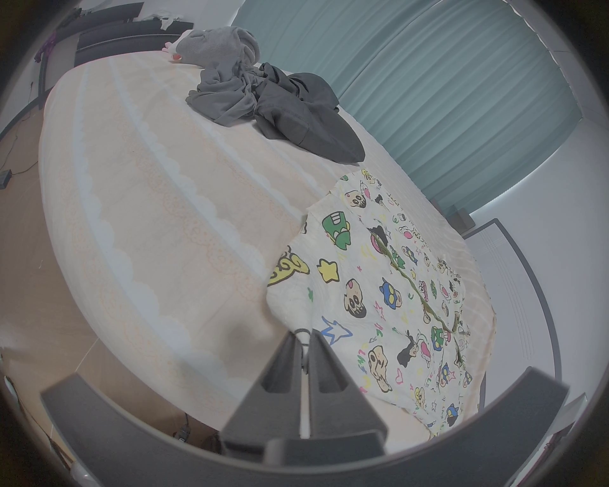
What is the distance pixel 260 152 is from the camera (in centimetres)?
20.3

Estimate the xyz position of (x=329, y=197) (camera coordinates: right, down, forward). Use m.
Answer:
(0.032, -0.057, 0.200)

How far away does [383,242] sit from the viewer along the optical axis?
24.1cm

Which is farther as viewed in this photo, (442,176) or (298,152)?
(442,176)

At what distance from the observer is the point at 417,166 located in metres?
1.246

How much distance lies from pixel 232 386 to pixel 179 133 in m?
0.245

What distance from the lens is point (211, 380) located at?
2.96 inches

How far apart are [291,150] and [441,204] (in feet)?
5.918

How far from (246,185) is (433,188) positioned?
5.891 feet

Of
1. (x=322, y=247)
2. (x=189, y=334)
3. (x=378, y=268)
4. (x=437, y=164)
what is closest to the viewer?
(x=189, y=334)

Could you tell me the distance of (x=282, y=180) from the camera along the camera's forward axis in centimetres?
19.8

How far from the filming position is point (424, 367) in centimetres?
17.5

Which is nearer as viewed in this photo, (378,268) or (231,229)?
(231,229)

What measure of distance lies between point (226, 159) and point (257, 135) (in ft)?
0.305

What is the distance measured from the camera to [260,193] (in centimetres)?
16.6

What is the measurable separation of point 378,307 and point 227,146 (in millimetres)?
263

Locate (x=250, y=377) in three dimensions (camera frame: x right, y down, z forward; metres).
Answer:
(-0.035, 0.088, 0.087)

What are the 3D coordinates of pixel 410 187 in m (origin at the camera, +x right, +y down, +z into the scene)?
(0.600, -0.316, 0.804)

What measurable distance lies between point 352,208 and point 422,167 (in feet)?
5.078

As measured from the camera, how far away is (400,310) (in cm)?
20.9

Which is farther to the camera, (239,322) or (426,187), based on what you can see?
(426,187)

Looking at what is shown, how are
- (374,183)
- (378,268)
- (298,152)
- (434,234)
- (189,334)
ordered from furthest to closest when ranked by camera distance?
(434,234)
(374,183)
(298,152)
(378,268)
(189,334)

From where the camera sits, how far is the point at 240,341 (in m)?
0.095
